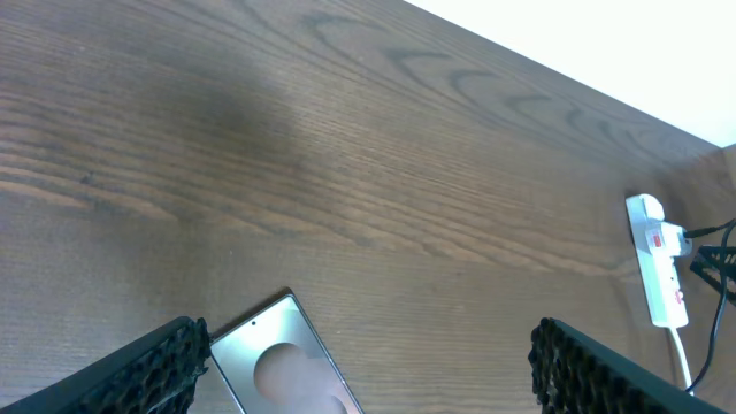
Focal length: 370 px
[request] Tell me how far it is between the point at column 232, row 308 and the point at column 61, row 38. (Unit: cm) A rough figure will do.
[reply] 26 cm.
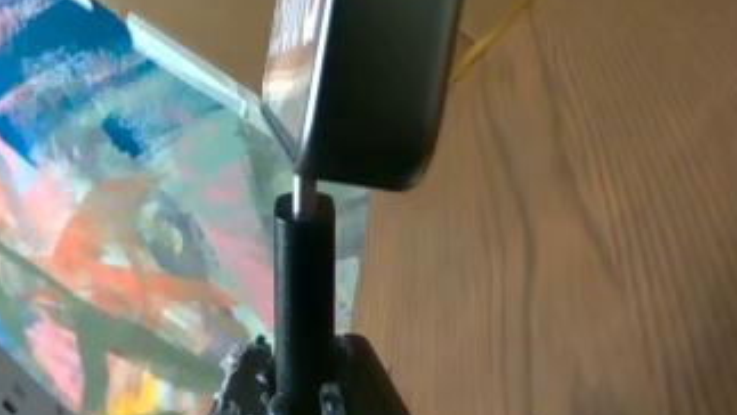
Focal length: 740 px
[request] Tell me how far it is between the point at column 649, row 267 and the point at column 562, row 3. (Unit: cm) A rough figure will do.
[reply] 35 cm.
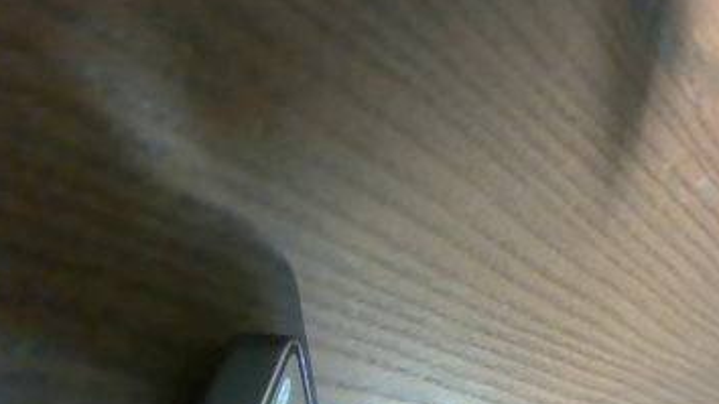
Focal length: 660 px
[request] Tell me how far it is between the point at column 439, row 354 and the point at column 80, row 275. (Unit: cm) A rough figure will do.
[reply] 6 cm.
